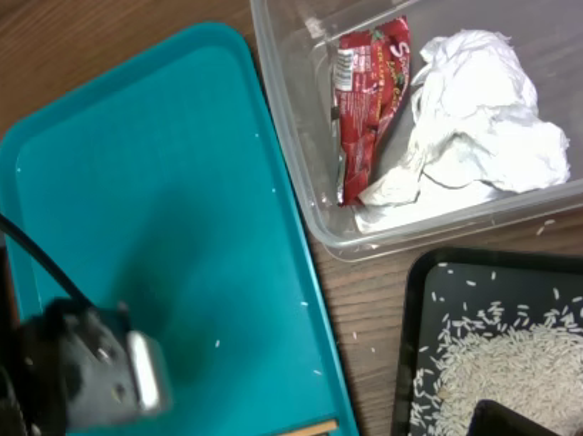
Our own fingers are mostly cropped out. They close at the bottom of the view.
my fingertips and the red wrapper at [372, 52], less than 20 inches apart? True or false? Answer: True
Looking at the image, is the white tissue at [481, 137] situated on the gripper's left or right? Answer: Right
In the wrist cam, what up/down offset separates the end effector's pointing axis from the white tissue at [481, 137]? Answer: Up: 0.7 inches
Along the approach vector, what's the offset from the TCP to the white tissue at [481, 137]? Answer: 9.0 inches
